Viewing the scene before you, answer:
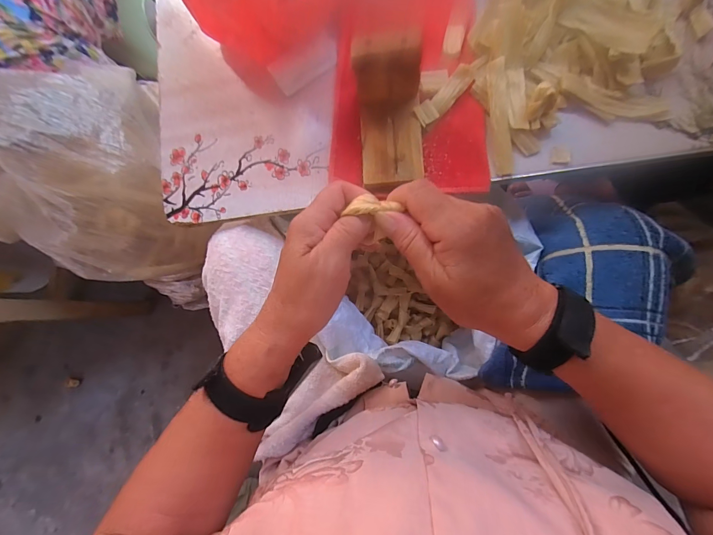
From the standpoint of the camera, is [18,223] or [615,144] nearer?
[615,144]

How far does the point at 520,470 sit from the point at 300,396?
9.00 inches

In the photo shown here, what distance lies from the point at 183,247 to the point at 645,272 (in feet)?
2.223

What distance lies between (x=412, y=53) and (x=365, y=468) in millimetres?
317

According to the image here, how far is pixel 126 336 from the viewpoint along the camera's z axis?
3.059ft

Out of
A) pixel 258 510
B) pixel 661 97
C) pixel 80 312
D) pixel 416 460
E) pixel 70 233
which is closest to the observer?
pixel 258 510

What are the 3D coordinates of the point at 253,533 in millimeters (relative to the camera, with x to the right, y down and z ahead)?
(-54, 140, 177)

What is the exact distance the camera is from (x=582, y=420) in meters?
0.313

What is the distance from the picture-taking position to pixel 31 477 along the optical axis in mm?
936

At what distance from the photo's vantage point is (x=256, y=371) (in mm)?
226

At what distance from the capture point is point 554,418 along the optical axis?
13.16 inches

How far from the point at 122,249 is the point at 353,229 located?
0.500 m

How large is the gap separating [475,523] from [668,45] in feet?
1.424

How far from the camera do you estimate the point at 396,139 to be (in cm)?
33.3

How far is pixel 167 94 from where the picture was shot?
40.4cm

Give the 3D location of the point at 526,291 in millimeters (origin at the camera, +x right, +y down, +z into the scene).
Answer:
(109, 16, 216)

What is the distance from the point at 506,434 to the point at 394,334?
0.878 ft

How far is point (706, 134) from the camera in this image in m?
0.311

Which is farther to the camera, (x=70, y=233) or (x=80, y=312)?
(x=80, y=312)

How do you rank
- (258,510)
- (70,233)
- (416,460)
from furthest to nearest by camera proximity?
(70,233) → (416,460) → (258,510)

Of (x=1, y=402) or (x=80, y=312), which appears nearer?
(x=80, y=312)

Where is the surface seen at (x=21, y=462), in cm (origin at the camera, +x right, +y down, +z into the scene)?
(-92.7, 54.0, 93.0)

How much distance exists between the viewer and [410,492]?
0.192m
